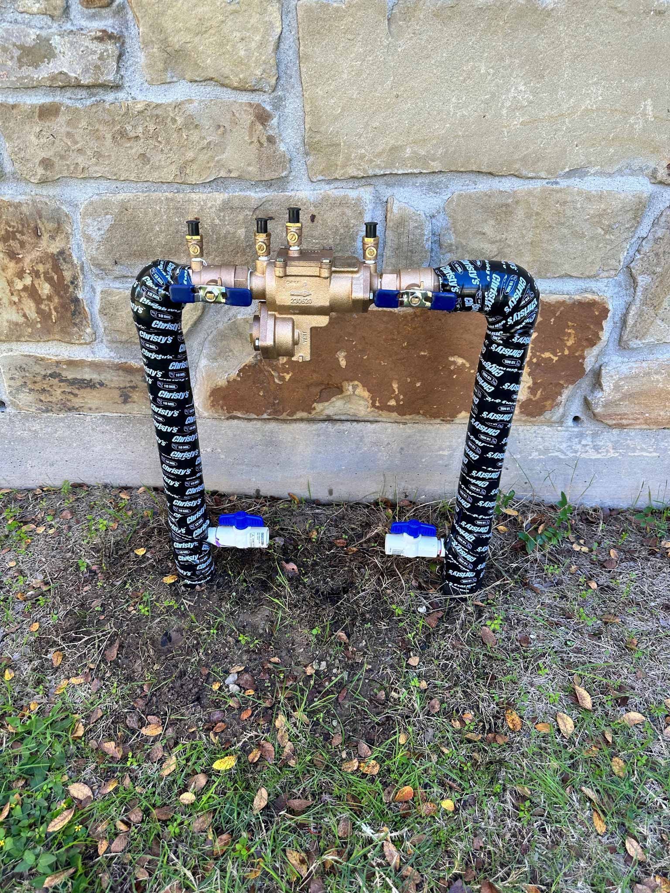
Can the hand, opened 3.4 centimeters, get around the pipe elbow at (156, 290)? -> No.
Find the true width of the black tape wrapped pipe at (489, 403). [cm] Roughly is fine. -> 6 centimeters.
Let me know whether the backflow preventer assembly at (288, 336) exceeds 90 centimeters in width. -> No.
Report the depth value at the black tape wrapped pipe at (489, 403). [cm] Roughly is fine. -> 91 centimeters.
